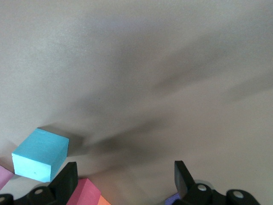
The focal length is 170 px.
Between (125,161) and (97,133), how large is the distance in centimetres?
8.1

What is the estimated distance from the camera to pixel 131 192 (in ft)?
1.207

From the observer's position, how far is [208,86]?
205mm

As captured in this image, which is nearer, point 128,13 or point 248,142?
point 128,13

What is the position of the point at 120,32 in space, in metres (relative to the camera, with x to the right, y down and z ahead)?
(-0.019, -0.080, 0.186)

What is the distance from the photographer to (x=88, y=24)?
7.34 inches

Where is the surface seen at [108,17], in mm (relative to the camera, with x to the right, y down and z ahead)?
(-32, -93, 179)

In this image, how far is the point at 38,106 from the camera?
10.51 inches

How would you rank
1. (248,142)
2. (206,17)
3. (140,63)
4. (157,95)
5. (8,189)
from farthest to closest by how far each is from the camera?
1. (8,189)
2. (248,142)
3. (157,95)
4. (140,63)
5. (206,17)

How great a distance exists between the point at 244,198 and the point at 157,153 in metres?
0.198

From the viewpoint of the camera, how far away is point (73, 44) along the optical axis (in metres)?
0.201

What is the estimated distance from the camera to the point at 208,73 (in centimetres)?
19.6

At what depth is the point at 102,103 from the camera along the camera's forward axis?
0.798 feet

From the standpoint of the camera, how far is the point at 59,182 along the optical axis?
0.114m

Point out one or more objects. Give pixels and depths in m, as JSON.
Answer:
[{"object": "light blue block", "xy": [40, 155], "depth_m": 0.260}]

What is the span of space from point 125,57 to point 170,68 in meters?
0.056

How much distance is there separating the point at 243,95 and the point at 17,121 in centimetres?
36.1

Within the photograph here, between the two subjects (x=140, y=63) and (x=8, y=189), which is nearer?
(x=140, y=63)
